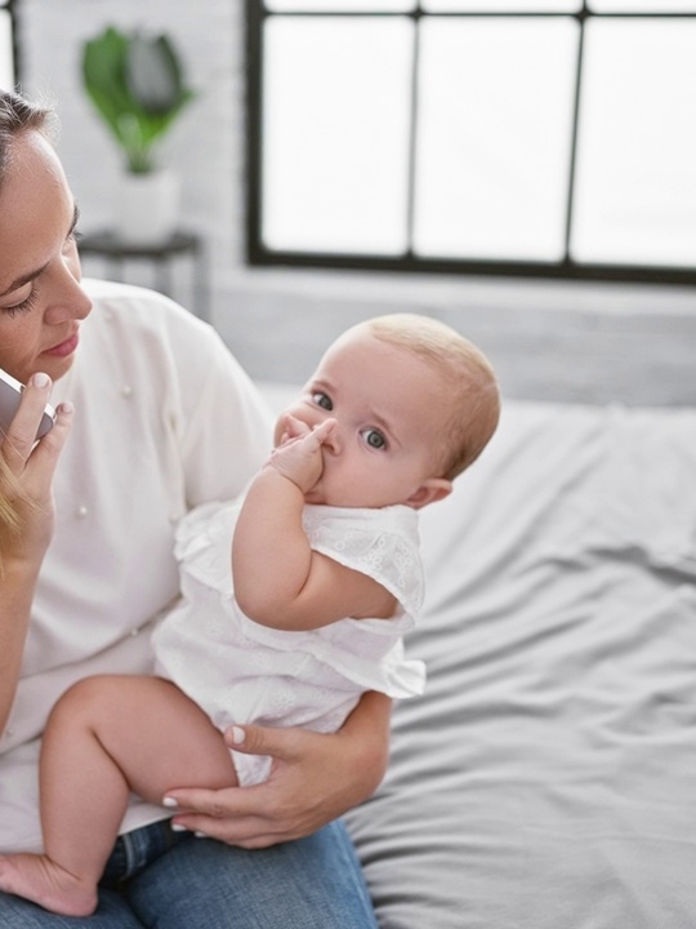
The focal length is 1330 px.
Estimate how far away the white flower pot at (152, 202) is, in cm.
342.4
